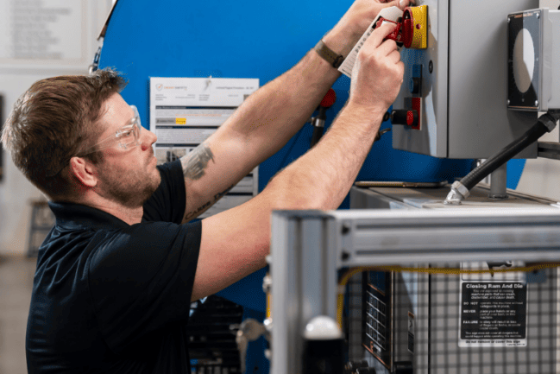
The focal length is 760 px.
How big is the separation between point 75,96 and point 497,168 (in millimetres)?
791

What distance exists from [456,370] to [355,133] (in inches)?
18.3

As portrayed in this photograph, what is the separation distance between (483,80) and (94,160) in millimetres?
735

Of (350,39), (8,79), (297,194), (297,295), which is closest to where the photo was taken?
(297,295)

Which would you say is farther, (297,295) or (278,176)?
(278,176)

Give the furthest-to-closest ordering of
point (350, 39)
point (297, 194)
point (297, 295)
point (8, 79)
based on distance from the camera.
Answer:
point (8, 79), point (350, 39), point (297, 194), point (297, 295)

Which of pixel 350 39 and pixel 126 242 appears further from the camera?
pixel 350 39

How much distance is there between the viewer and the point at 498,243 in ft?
2.62

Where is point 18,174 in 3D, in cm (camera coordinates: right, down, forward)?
(-264, -13, 783)

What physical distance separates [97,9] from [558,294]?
6.86 meters

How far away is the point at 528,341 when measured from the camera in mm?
1310

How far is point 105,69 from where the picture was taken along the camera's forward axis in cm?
162

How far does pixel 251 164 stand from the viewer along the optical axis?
1711 millimetres

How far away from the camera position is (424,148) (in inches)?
58.8

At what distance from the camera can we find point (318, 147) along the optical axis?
1.33 meters

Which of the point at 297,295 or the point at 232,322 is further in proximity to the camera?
the point at 232,322

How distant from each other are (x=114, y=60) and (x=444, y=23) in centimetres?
78

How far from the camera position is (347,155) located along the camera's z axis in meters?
1.33

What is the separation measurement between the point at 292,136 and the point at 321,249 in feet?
3.27

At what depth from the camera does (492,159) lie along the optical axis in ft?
4.42

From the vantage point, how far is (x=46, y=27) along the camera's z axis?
7.57 m

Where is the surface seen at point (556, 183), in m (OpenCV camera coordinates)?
(1.29, -0.02, 3.49)

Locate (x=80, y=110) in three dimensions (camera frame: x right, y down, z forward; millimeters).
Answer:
(-366, -140, 1421)
